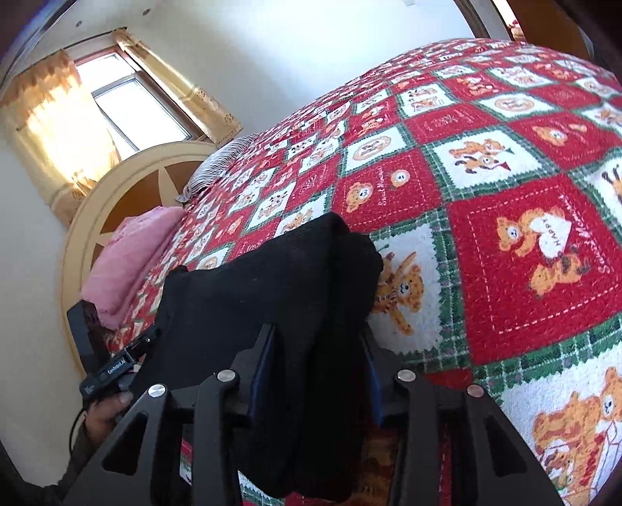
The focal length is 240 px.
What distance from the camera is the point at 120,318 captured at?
59.5cm

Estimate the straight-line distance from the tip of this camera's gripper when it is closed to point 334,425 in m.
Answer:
0.052

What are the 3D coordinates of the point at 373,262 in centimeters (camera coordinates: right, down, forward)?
(3.4, -0.3, 13.0)

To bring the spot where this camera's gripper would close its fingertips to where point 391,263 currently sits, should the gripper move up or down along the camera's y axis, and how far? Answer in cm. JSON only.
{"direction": "up", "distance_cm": 3.9}

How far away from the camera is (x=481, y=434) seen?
4.1 centimetres

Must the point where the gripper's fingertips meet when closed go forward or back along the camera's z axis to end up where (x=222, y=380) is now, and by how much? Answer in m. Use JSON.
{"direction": "back", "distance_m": 0.058}

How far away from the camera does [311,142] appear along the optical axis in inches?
17.14

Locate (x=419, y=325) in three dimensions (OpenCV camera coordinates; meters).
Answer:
(0.048, 0.026, 0.099)

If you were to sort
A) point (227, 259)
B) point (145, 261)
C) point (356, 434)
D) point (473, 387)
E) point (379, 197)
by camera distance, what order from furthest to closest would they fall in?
point (145, 261) → point (227, 259) → point (379, 197) → point (356, 434) → point (473, 387)

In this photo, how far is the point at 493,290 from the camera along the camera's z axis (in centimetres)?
8.2

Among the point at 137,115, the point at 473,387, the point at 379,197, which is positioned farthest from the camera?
the point at 137,115

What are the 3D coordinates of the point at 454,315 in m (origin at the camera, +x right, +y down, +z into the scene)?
(0.062, 0.020, 0.089)

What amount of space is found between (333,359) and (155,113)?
2074 mm

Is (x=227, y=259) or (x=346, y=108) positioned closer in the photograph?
(x=227, y=259)

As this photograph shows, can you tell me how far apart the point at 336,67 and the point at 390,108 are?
70.91 inches

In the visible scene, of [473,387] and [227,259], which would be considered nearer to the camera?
[473,387]

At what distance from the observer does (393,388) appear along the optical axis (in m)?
0.068

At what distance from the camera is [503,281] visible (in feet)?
0.263

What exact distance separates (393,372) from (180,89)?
2.091 m

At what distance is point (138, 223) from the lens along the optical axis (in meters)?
0.776

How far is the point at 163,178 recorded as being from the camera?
3.833 ft

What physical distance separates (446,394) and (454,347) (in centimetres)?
2.6

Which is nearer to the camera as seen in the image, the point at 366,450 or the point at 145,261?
the point at 366,450

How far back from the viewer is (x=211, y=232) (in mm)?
432

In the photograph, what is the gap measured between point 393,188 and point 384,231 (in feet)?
0.149

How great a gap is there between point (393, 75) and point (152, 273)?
36.55 inches

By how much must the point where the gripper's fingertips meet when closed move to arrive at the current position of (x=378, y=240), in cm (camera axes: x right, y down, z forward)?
(4.1, -5.4, 1.9)
